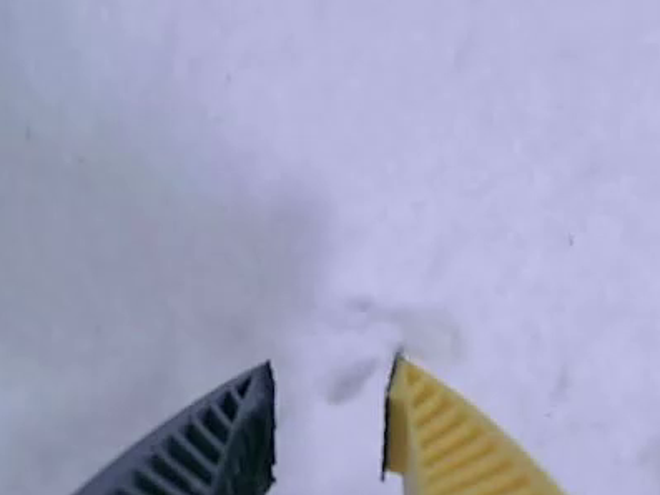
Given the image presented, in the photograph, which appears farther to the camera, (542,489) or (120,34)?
(120,34)

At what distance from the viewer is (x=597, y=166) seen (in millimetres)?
145

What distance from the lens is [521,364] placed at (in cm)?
14.6

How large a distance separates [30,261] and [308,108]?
60 millimetres

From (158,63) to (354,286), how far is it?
0.056 m

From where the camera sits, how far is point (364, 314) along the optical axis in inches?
5.70

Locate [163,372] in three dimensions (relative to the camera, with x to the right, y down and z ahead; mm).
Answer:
(-32, 24, 144)

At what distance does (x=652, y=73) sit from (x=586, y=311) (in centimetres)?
4.7

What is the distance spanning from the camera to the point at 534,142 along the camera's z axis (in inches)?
5.68

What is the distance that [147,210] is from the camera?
0.467 ft

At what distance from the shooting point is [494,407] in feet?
0.481

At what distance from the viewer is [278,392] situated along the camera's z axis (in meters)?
0.144

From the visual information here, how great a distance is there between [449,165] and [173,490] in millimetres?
80

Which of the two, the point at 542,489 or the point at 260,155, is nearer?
the point at 542,489

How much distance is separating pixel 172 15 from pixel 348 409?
0.082m

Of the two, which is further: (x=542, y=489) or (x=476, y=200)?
(x=476, y=200)

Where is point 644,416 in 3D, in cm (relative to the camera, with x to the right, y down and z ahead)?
(6.1, 3.3, 14.8)

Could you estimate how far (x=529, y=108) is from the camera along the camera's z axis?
0.472ft

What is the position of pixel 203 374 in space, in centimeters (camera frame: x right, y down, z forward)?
(-2.4, 2.5, 14.4)

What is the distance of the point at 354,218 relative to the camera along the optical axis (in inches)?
5.66

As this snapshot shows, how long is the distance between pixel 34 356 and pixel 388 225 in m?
0.072
